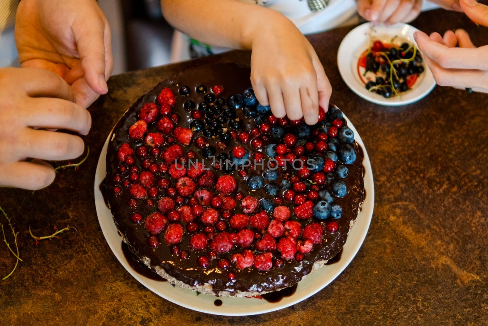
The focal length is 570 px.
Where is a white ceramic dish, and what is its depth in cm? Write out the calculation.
Location: (240, 303)
Edges: (117, 258), (357, 250)
Span in the image = sqrt((357 - 117)^2 + (258 - 250)^2) = 240 px
Real span ≈ 24.5 cm
Depth = focal length * real span / span in the image = 570 * 24.5 / 240 = 58.2 cm
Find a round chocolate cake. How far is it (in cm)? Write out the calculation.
Location: (231, 184)
Edges: (108, 151), (353, 218)
Span in the image = sqrt((353 - 108)^2 + (218 - 151)^2) = 254 px
Real span ≈ 25.3 cm
Depth = focal length * real span / span in the image = 570 * 25.3 / 254 = 56.8 cm
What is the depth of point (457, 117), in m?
0.69
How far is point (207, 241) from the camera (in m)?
0.55
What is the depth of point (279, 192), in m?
0.57
